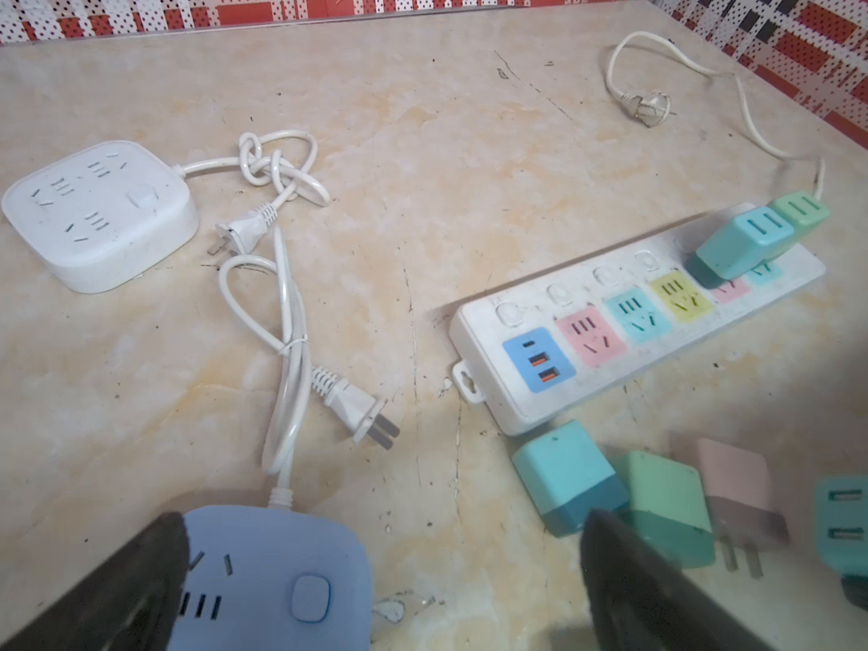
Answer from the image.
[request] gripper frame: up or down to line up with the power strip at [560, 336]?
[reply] down
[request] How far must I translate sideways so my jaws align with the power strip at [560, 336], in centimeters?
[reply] 11.2 right
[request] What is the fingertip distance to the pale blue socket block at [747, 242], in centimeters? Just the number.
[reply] 29.7
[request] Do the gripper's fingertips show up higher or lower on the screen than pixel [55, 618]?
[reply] higher
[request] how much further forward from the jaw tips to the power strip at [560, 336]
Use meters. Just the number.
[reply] 0.155
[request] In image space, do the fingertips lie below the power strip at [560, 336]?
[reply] yes
